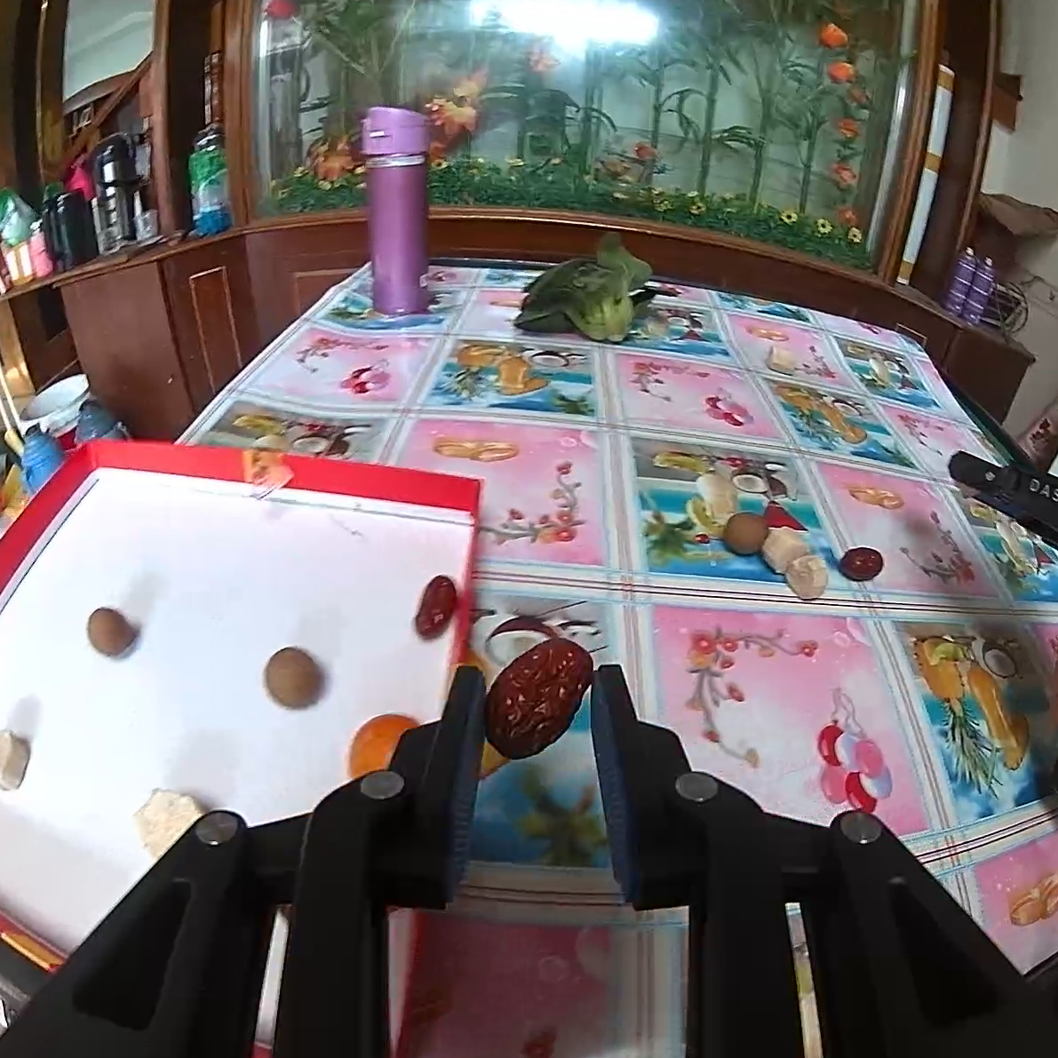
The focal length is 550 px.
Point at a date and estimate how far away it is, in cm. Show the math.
Position in the image: (439, 606)
Edges: (424, 640), (449, 577)
Size in pixels = sqrt((449 - 424)^2 + (640 - 577)^2) = 68 px
Physical size ≈ 2.9 cm
Distance from the camera = focal length * physical size / size in pixels = 550 * 2.9 / 68 = 23.5 cm
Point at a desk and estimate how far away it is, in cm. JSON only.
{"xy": [719, 672], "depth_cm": 23.0}
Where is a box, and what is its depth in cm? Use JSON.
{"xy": [381, 486], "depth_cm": 27.4}
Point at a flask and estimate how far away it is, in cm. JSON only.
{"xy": [396, 219], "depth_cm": 45.5}
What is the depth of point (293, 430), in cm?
34.6
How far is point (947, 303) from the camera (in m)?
1.147
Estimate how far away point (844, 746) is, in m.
0.201
